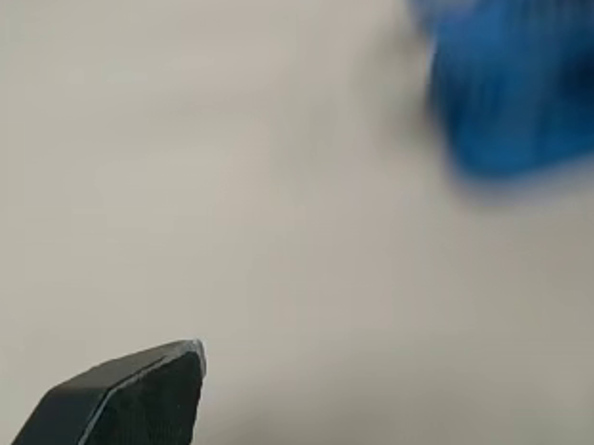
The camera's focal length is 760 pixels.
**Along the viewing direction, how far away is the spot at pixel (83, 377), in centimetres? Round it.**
8 centimetres

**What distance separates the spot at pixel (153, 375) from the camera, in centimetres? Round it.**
9 centimetres

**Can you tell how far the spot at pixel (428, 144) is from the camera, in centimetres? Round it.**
24 centimetres

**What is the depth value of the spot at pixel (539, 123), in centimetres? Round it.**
22 centimetres

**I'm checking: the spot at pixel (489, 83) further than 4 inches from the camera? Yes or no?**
Yes

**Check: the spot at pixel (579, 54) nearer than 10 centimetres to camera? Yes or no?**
No

